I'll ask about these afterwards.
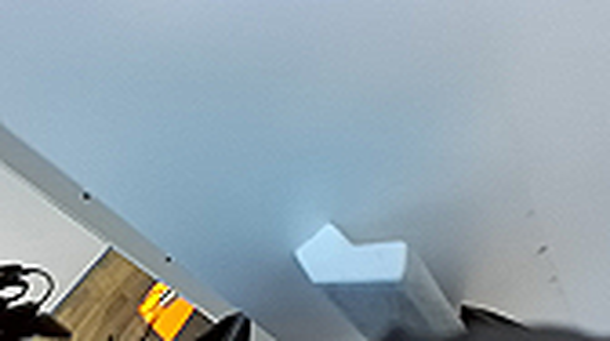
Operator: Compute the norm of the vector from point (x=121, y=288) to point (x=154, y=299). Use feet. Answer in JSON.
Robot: {"estimate_ft": 1.8}
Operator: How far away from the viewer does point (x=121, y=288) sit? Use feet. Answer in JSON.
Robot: {"estimate_ft": 8.1}
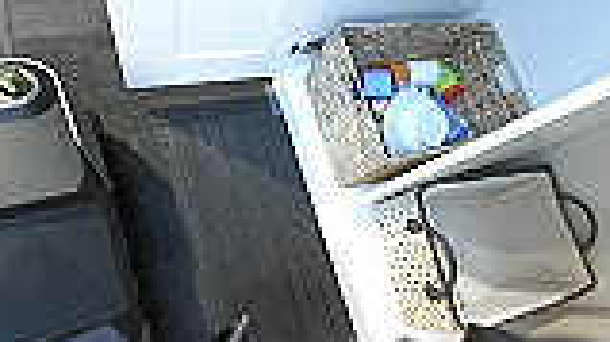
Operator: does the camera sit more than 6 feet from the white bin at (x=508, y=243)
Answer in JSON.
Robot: {"estimate": false}
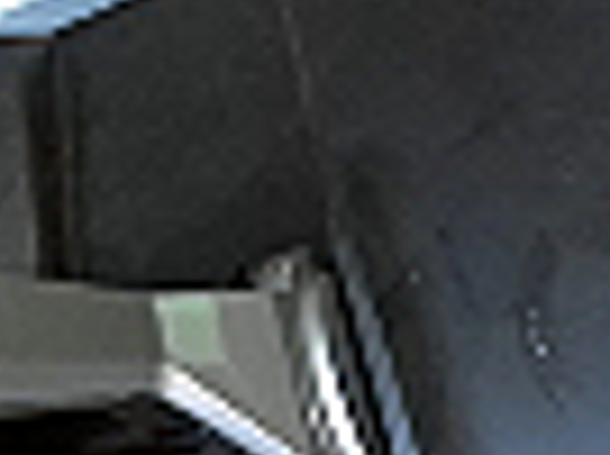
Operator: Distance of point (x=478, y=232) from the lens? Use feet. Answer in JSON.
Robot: {"estimate_ft": 1.4}
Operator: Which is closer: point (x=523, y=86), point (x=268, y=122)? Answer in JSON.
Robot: {"estimate": "point (x=523, y=86)"}
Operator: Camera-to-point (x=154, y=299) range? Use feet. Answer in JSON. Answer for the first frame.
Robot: {"estimate_ft": 6.9}
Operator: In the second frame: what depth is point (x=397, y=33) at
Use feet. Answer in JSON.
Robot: {"estimate_ft": 2.6}
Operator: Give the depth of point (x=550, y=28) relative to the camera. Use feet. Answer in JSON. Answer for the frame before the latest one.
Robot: {"estimate_ft": 2.5}
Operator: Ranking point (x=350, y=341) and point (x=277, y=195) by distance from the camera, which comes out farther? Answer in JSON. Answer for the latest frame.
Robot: {"estimate": "point (x=277, y=195)"}
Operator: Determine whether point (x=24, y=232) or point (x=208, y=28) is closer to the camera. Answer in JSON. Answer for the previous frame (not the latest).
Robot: {"estimate": "point (x=24, y=232)"}
